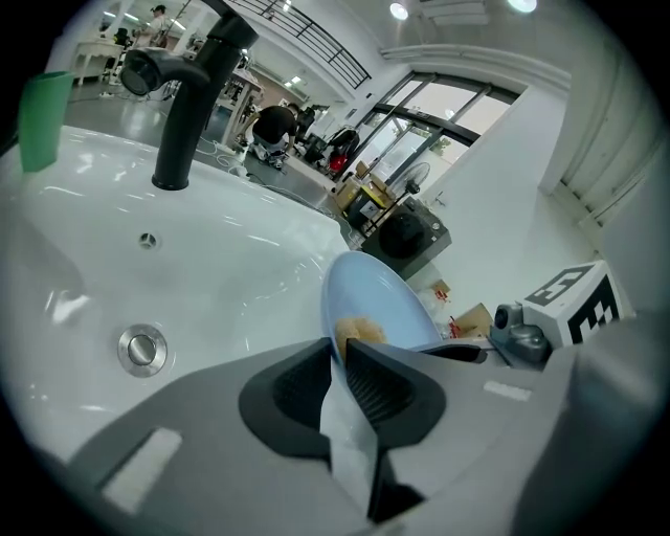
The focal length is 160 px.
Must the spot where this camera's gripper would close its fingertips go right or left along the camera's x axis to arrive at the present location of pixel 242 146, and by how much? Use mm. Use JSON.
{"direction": "left", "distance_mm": 1145}

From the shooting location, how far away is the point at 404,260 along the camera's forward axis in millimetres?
1543

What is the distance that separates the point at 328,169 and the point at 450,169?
2.839 m

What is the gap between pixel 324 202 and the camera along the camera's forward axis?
212.2 cm

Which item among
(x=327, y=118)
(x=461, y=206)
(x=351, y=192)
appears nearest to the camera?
(x=461, y=206)

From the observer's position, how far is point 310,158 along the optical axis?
381.2cm

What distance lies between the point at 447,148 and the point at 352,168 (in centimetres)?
222.5

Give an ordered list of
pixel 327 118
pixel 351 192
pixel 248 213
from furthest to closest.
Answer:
pixel 327 118
pixel 351 192
pixel 248 213

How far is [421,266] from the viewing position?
5.705ft

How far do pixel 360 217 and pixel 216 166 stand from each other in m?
1.779

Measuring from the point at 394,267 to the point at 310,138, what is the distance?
4.262 meters

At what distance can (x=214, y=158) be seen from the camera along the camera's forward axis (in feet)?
3.314

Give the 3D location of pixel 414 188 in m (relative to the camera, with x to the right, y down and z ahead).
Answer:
(1.095, -1.051, 1.995)

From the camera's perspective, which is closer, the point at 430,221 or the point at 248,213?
the point at 248,213

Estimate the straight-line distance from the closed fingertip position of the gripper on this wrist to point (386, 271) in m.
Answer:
0.151

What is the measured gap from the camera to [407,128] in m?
2.704

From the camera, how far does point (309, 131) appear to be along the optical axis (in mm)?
3745

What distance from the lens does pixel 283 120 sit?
1334 mm

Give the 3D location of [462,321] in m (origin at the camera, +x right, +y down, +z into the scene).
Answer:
(1.525, 0.716, 1.564)

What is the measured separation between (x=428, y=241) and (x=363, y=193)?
1.160m

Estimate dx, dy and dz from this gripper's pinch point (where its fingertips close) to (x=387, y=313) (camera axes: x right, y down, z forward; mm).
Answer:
(66, 19, 106)

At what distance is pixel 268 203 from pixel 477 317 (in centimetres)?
228.8

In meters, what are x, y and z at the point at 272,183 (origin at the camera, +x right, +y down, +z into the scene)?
(-0.642, -0.801, 1.439)

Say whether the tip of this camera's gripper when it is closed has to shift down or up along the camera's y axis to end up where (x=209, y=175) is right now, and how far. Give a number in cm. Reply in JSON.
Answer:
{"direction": "up", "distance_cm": 17.3}

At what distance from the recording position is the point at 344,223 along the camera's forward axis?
2.108 meters

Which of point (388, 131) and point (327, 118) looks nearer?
point (388, 131)
